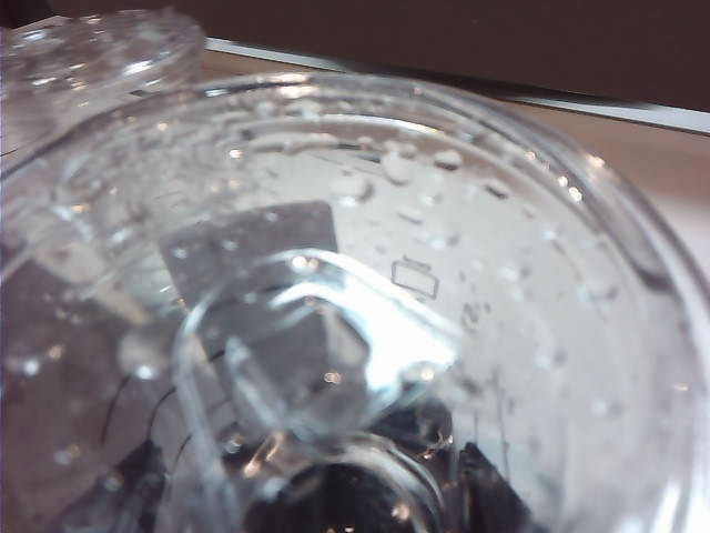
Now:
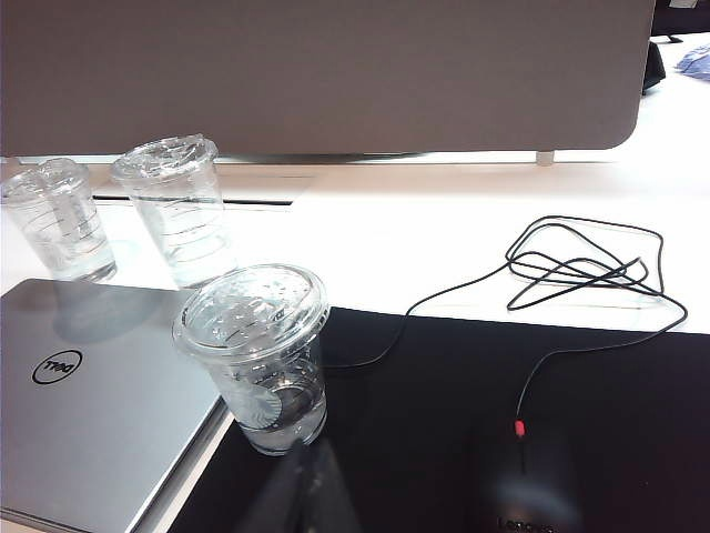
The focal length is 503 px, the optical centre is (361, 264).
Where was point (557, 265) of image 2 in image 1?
out of view
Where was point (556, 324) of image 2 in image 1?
out of view
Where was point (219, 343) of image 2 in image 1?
out of view
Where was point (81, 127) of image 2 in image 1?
out of view
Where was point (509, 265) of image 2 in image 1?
out of view
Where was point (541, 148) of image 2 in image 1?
out of view
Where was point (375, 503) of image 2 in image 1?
out of view
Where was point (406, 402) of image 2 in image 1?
out of view
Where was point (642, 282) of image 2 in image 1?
out of view
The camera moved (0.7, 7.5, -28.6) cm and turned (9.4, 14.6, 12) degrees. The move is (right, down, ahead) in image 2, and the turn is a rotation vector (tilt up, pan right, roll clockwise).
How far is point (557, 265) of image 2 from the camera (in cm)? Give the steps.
Same point in image 1: out of view, so can't triangulate
Depth ≈ 49.5 cm
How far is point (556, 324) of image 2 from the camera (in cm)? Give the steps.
Same point in image 1: out of view, so can't triangulate
Depth ≈ 42.4 cm
